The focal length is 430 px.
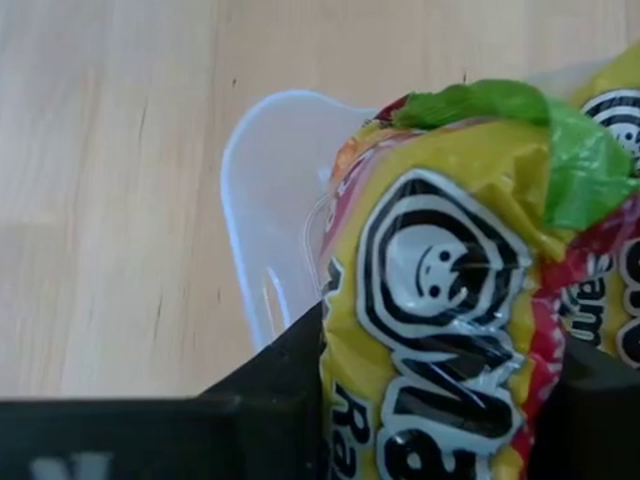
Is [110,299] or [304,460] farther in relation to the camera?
[110,299]

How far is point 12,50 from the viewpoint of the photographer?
20.3cm

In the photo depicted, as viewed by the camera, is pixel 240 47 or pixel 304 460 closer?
pixel 304 460

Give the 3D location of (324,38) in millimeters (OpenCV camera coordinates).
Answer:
(2, -90, 195)

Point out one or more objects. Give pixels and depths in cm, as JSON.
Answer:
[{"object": "yellow Maruchan packet", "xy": [466, 294], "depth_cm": 5.5}]

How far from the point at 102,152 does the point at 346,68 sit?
0.367ft

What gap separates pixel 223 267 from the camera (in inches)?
7.28

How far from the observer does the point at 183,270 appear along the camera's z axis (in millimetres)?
186

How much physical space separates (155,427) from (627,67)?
95 millimetres

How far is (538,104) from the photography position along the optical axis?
0.060 meters

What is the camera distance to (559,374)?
5.9cm

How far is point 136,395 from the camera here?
0.592ft

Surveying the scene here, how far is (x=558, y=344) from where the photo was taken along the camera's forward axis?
57 mm

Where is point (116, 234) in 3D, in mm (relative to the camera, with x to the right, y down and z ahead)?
(-85, -3, 189)

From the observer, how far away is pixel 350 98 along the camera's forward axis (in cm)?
19.1

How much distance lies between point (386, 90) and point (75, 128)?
0.136 m

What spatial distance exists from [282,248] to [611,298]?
0.127m
